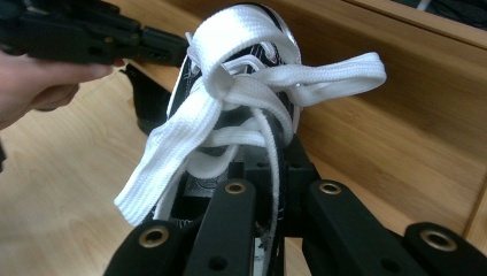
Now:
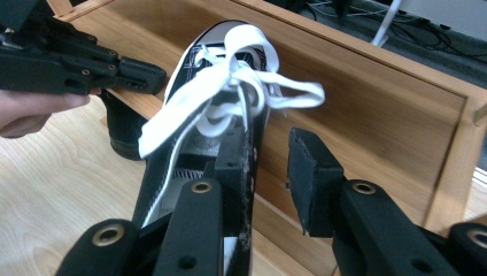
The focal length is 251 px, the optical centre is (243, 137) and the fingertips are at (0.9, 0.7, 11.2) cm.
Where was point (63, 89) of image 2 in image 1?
[88, 57]
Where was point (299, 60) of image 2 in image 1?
[331, 29]
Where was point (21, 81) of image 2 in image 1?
[47, 48]
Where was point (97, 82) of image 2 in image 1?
[120, 51]
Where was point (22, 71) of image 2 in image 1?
[48, 37]
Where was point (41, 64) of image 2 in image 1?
[66, 31]
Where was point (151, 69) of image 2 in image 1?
[173, 39]
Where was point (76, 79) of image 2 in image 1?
[99, 47]
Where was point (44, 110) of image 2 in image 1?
[70, 80]
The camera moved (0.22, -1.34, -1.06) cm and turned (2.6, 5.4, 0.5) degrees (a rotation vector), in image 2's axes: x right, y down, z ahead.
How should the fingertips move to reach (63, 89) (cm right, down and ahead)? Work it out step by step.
In image 1: (88, 57)
Lens distortion: small
Without the rotation = (88, 57) rotated by (-2.6, -5.4, -0.5) degrees = (55, 66)
Parallax in y = 66 − 89 = -23 px
Pixels from centre = 66 − 137 = -71 px
Depth = (focal length × move down − pixels from centre × move ahead) / parallax = (251 × (-1.34) − (-71) × (-1.06)) / (-23) = (-336.34 − 75.26) / (-23) = -411.6 / (-23) = 17.9 cm
Right of the camera ≈ -13.0 cm
Down from the camera ≈ -3.5 cm
From the fingertips = (right, down, depth) − fingertips = (-13.0, -3.5, 17.9) − (0.9, 0.7, 11.2) = (-13.9, -4.2, 6.7) cm
Is that point where the fingertips would close? no
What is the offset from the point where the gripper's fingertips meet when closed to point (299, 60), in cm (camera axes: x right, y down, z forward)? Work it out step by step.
In image 1: (331, 29)
Lens distortion: small
Without the rotation = (331, 29) rotated by (-2.6, -5.4, -0.5) degrees = (303, 44)
Parallax in y = 44 − 60 = -16 px
Pixels from centre = 44 − 137 = -93 px
Depth = (focal length × move down − pixels from centre × move ahead) / parallax = (251 × (-1.34) − (-93) × (-1.06)) / (-16) = (-336.34 − 98.58) / (-16) = -434.92 / (-16) = 27.2 cm
Right of the camera = (x − centre x) × depth / focal length = (299 − 243) × 27.2 / 251 = 6.1 cm
Down from the camera = (y − centre y) × depth / focal length = (60 − 137) × 27.2 / 251 = -8.3 cm
From the fingertips = (right, down, depth) − fingertips = (6.1, -8.3, 27.2) − (0.9, 0.7, 11.2) = (5.2, -9.0, 16.0) cm
Is that point where the fingertips would close? no
